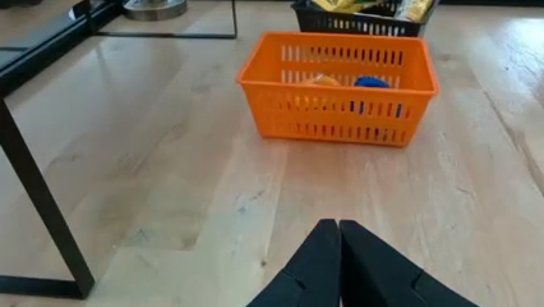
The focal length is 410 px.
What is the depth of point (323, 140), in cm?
35.8
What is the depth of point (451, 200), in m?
0.300
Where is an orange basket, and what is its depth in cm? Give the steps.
Position in the image: (349, 114)
Opposite edges: (240, 83), (435, 93)
Span in pixels = √((435 − 240)² + (93 − 83)²) = 195 px
Real span ≈ 14.9 cm
Depth = focal length × real span ÷ span in pixels = 410 × 14.9 ÷ 195 = 31.3 cm
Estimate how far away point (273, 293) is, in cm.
6.7
